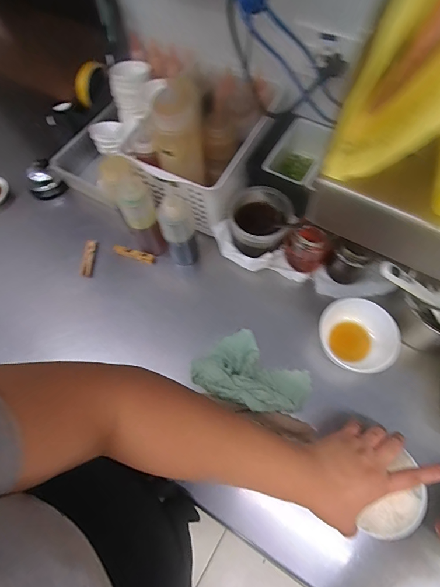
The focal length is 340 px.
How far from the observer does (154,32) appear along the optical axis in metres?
0.571

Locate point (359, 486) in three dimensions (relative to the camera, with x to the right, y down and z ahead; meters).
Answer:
(0.142, 0.197, 0.343)

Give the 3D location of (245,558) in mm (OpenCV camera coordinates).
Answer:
(84, 875, 1108)

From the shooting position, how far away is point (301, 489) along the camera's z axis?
326 mm

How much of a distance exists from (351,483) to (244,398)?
0.163 meters

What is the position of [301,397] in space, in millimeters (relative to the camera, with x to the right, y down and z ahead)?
(115, 148, 476)

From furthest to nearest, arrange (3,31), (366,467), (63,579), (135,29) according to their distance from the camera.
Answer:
(3,31) → (135,29) → (366,467) → (63,579)

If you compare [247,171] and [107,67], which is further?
[107,67]

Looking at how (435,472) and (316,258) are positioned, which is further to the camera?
(316,258)

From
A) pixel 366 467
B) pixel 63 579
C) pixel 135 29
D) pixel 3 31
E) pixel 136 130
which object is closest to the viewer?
pixel 63 579

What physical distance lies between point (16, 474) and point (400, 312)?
1.683 ft

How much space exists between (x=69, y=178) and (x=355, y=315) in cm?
58.4

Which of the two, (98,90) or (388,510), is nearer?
(388,510)

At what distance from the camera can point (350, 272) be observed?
527mm

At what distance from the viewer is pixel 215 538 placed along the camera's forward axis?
1141mm

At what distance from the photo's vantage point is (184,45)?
586 millimetres

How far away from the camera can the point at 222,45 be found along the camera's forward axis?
58.1 cm

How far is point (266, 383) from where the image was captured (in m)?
0.484

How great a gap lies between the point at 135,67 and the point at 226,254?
39.6cm

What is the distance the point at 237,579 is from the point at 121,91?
1398mm

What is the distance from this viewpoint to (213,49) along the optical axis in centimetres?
58.7

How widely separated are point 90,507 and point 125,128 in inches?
30.20

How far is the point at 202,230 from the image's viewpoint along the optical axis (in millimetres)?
595
